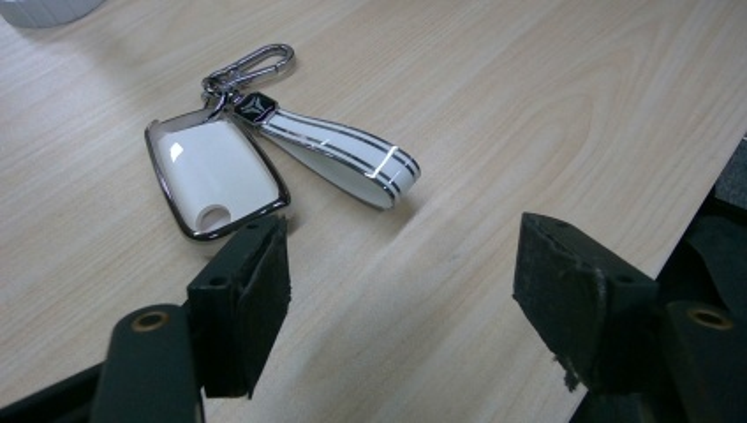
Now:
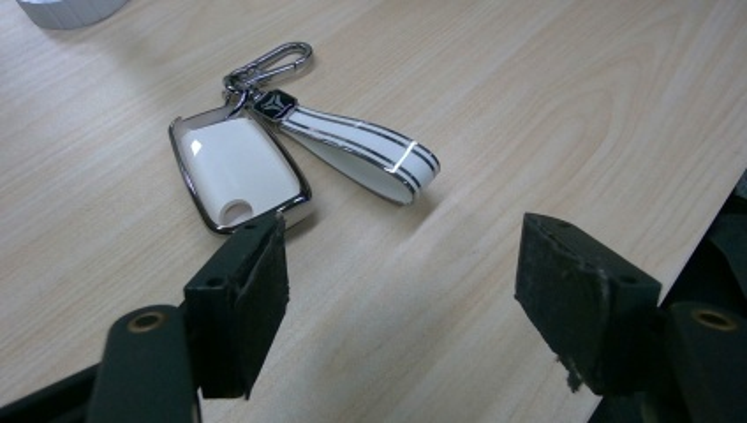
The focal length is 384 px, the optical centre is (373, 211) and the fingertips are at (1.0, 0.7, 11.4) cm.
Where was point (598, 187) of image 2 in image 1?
[578, 191]
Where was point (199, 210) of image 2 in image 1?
[175, 215]
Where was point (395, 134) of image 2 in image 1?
[376, 139]
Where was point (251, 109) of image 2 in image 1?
[230, 112]
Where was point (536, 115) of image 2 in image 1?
[517, 119]
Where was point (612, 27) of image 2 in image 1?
[593, 31]
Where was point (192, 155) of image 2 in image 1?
[170, 159]
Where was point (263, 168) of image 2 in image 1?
[242, 172]
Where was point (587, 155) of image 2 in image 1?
[567, 160]
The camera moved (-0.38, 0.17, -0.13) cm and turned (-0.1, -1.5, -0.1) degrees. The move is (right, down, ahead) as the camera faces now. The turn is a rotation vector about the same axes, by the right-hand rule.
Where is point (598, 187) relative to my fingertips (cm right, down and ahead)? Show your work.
Same point in image 1: (578, 191)
Lens distortion: small
Without the rotation = (578, 191) rotated by (0.1, 1.5, 0.1) degrees = (591, 190)
Shift in x = 591 - 598 = -7 px, too small to triangulate
Estimated depth ~ 15.5 cm
Right of the camera = (x - centre x) * depth / focal length = (598 - 373) * 15.5 / 384 = 9.1 cm
Down from the camera = (y - centre y) * depth / focal length = (187 - 211) * 15.5 / 384 = -1.0 cm
Offset = (right, down, depth) - fingertips = (9.1, -1.0, 15.5) - (1.0, 0.7, 11.4) = (8.1, -1.7, 4.1) cm
Would closing now pinch that exact spot? no
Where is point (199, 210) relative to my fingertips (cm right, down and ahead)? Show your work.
Same point in image 1: (175, 215)
Lens distortion: small, but the shift is too small to rely on once the turn is undone
Estimated depth ~ 14.4 cm
Right of the camera = (x - centre x) * depth / focal length = (199 - 373) * 14.4 / 384 = -6.5 cm
Down from the camera = (y - centre y) * depth / focal length = (210 - 211) * 14.4 / 384 = 0.0 cm
Offset = (right, down, depth) - fingertips = (-6.5, 0.0, 14.4) - (1.0, 0.7, 11.4) = (-7.5, -0.7, 3.0) cm
Would closing now pinch that exact spot? no
